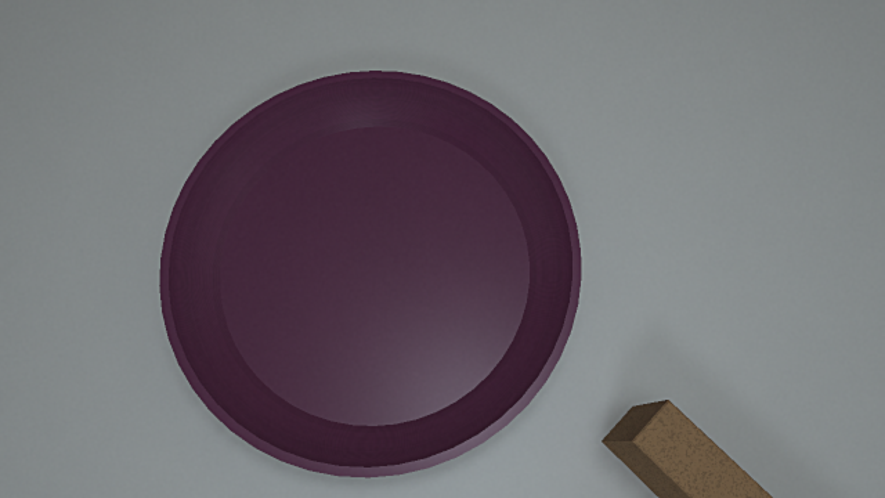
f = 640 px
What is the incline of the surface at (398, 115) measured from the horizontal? Approximately 43°.
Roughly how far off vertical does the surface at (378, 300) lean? Approximately 90°.
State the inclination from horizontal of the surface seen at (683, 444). Approximately 0°.
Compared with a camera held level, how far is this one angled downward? Approximately 73°.
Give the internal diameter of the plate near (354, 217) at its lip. Approximately 20.1 cm.
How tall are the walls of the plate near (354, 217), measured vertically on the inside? Approximately 2.1 cm.
